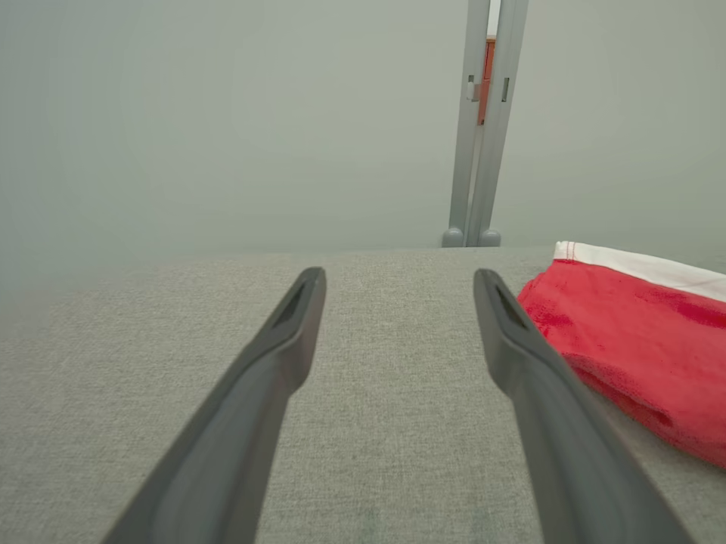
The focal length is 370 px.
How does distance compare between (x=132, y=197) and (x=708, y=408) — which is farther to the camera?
(x=132, y=197)

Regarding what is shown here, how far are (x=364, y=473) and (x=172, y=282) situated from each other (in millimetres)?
249

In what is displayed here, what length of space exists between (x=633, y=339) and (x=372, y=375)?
169 mm

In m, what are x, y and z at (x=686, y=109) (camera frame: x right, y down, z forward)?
(0.527, -0.266, 0.543)

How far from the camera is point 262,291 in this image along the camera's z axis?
31.5cm

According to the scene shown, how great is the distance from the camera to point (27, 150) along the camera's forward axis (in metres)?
0.604

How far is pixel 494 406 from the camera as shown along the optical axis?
20.8 cm

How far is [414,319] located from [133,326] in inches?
8.30

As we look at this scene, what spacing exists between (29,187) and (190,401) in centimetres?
66.2

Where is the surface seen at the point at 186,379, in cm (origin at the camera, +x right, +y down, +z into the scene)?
(-11.0, 6.7, 23.8)

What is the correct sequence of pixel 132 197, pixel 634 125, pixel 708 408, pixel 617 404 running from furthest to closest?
pixel 132 197
pixel 634 125
pixel 617 404
pixel 708 408

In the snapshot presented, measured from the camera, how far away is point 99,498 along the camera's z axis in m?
0.181

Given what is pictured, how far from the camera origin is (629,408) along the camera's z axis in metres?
0.184

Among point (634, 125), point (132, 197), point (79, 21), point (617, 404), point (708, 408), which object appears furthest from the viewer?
point (132, 197)

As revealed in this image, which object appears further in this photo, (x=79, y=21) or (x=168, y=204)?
(x=168, y=204)

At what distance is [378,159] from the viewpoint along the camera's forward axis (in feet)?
2.003

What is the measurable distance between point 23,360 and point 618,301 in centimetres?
42.7

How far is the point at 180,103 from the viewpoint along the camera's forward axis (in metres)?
0.565

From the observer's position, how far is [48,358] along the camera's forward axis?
0.265 meters

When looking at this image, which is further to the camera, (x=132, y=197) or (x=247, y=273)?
(x=132, y=197)

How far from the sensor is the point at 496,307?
0.290 ft

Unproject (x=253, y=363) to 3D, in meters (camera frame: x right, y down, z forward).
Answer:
(-0.021, 0.018, 0.074)

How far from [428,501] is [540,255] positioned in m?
0.279
